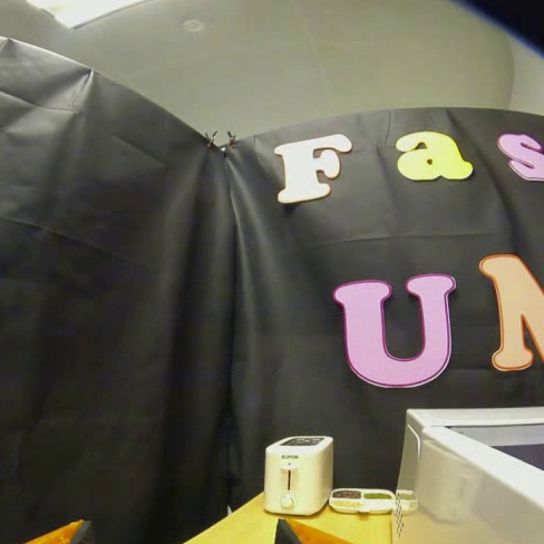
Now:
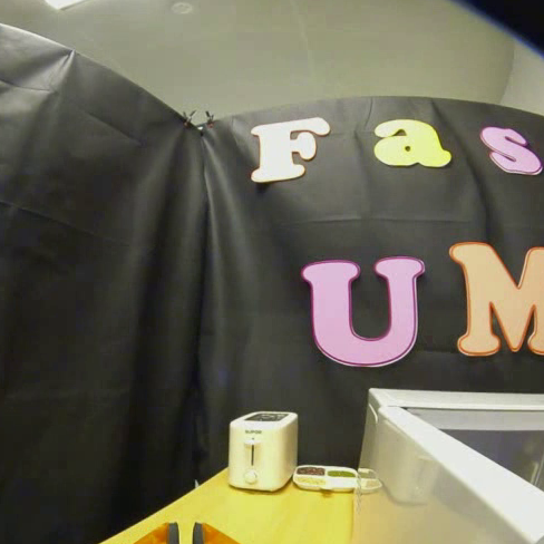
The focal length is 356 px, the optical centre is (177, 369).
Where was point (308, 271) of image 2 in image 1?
[340, 292]
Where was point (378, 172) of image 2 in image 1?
[403, 187]
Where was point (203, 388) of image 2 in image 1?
[236, 415]
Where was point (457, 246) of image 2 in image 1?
[486, 260]
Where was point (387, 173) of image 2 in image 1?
[412, 188]
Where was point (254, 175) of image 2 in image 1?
[280, 196]
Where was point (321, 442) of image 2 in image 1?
[357, 465]
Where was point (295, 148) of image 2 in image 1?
[319, 167]
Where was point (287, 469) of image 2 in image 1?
[323, 493]
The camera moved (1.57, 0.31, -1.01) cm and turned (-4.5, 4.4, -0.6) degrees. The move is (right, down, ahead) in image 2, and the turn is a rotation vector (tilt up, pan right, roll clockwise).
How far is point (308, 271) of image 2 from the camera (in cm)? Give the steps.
In image 1: (340, 292)
Lens distortion: too large to triangulate
Depth by eye ≈ 87.0 cm
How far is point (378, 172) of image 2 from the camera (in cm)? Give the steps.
In image 1: (403, 187)
Lens distortion: too large to triangulate
Depth by eye ≈ 73.2 cm
